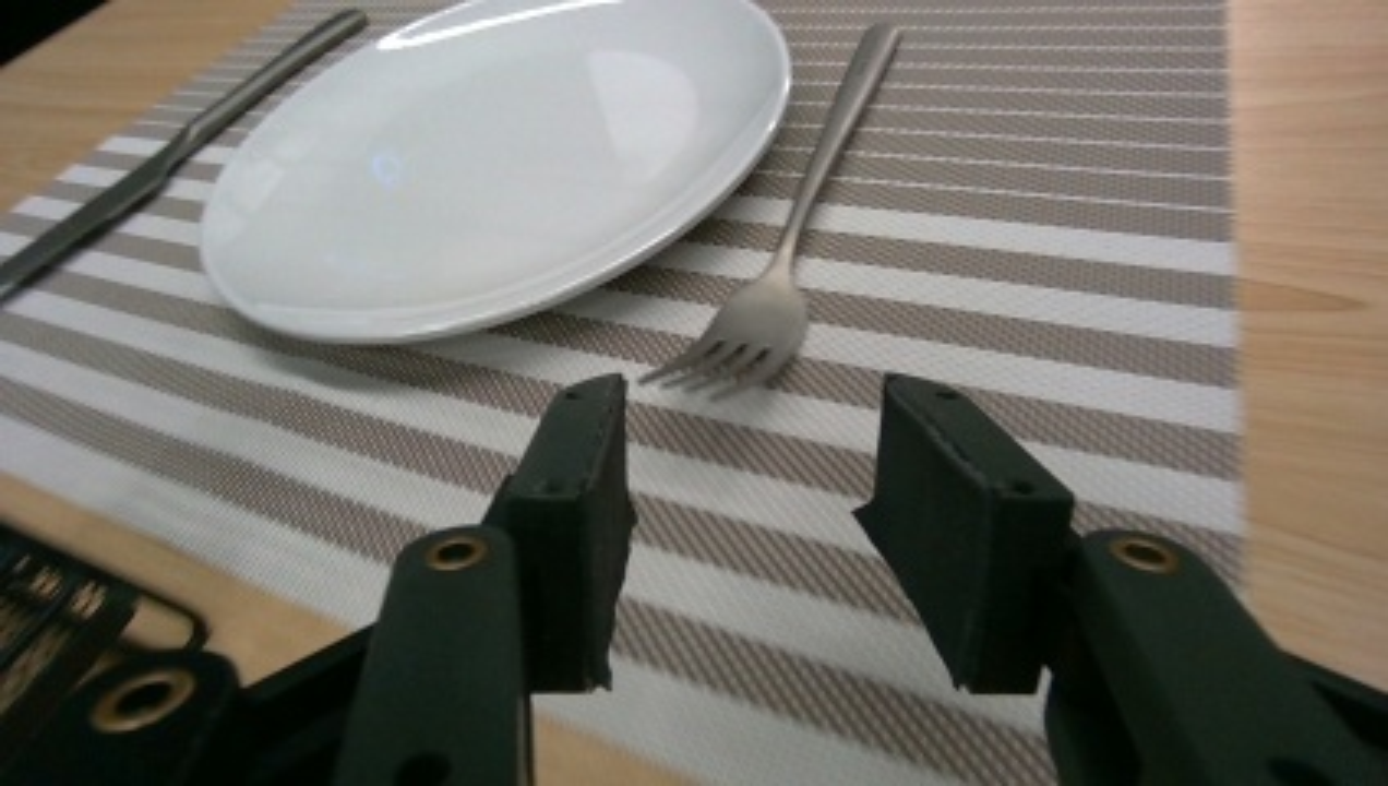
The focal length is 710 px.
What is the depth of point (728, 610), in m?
0.138
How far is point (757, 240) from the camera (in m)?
0.200
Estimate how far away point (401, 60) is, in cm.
29.2
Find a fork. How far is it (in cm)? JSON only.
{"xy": [754, 325], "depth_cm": 17.9}
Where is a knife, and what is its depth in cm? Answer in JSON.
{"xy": [168, 149], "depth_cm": 30.3}
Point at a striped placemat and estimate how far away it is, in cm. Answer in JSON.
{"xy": [1062, 247], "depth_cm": 17.7}
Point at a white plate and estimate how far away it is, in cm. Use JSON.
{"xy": [495, 149], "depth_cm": 25.0}
